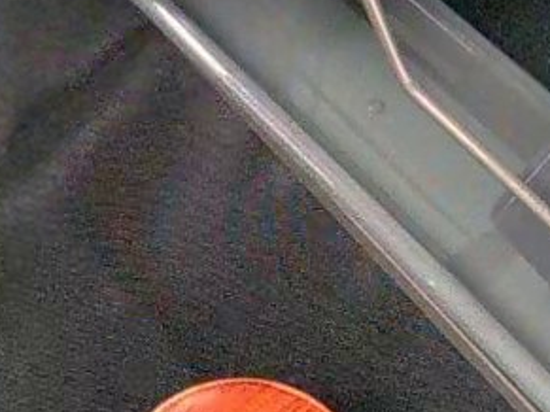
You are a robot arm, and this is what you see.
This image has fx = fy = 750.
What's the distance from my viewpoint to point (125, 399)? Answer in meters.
Somewhere near 0.195 m.
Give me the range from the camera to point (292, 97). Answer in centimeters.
The depth is 22.0 cm.
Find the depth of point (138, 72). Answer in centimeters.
Roughly 23.2 cm from the viewpoint.
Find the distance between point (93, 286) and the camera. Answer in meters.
Looks like 0.204 m.
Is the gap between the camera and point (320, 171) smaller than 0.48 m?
yep
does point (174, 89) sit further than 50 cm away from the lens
nope
